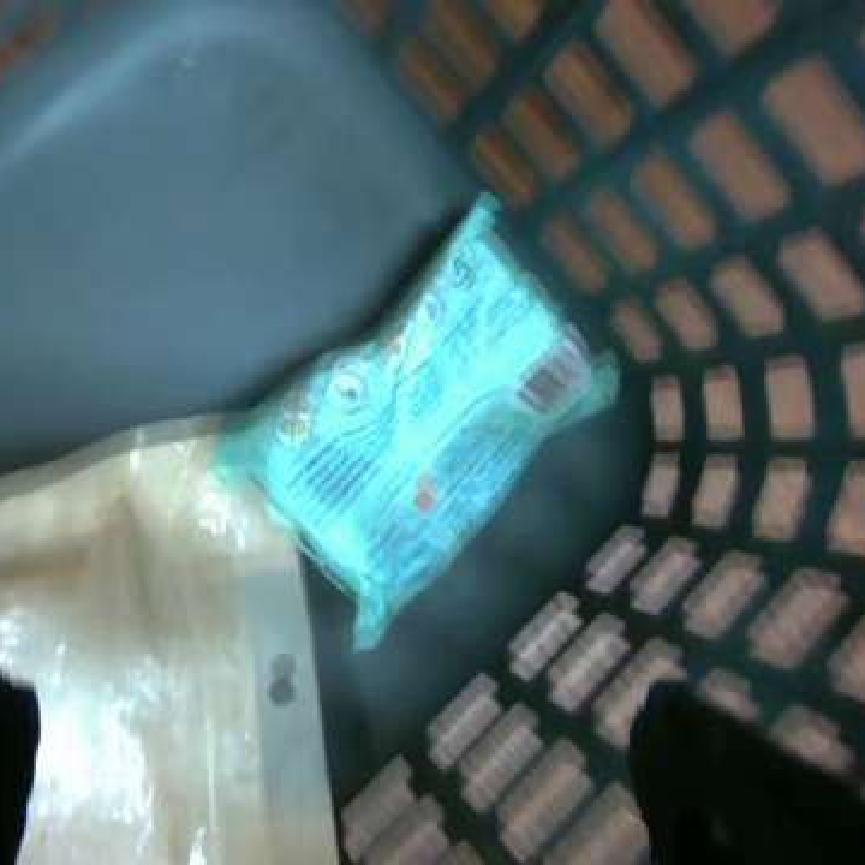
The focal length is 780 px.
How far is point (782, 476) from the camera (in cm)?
20.4
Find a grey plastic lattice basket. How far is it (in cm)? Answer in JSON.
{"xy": [803, 287], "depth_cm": 18.4}
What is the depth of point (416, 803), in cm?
21.8
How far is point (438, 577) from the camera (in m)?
0.253
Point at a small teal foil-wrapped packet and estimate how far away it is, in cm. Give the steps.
Position in the image: (428, 412)
Edges: (355, 346), (499, 501)
Size in pixels = sqrt((499 - 355)^2 + (501 - 346)^2) = 212 px
Real size: about 6.3 cm
Distance = focal length * real size / size in pixels = 780 * 6.3 / 212 = 23.2 cm
